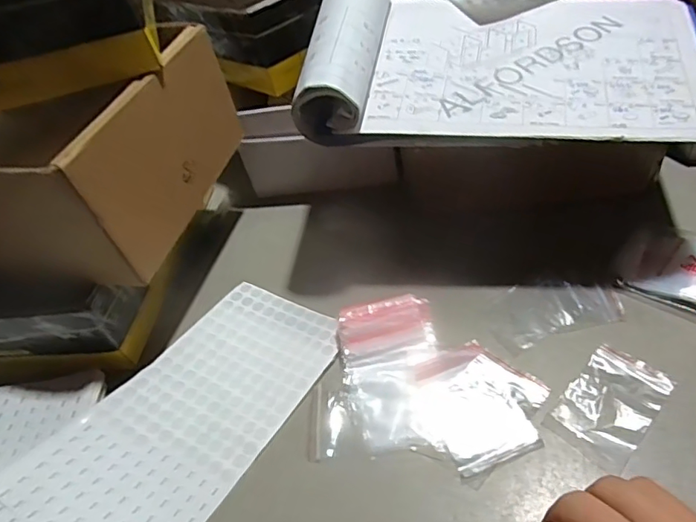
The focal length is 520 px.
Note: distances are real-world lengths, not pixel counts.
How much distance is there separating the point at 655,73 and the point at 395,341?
303 mm

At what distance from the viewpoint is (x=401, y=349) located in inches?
15.38

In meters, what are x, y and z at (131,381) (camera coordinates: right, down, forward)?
(-0.166, 0.097, 0.427)

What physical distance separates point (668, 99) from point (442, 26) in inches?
8.47

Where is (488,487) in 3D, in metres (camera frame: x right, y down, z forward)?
(0.091, 0.147, 0.314)

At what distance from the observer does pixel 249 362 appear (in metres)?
0.430

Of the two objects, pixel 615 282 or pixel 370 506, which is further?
pixel 615 282

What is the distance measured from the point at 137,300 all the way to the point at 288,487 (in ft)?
0.693

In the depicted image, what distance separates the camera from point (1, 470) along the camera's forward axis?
38.3 cm

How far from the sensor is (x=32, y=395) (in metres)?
0.436

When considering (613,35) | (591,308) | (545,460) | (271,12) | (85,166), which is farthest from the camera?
(271,12)

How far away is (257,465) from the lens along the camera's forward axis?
1.184 feet

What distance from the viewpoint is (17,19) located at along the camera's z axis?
0.382 meters

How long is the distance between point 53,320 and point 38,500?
12.6 centimetres

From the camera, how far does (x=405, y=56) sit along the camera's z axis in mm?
470

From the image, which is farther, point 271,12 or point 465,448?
point 271,12

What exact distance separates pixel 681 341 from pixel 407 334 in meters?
0.211

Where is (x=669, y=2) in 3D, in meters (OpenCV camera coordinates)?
(0.305, -0.243, 0.485)

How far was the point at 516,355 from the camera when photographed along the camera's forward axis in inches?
15.12

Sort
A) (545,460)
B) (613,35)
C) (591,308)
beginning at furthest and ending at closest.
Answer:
(613,35) > (591,308) > (545,460)

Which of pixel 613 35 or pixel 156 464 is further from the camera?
pixel 613 35

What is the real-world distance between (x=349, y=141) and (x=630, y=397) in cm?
28.0

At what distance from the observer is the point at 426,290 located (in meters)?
0.428
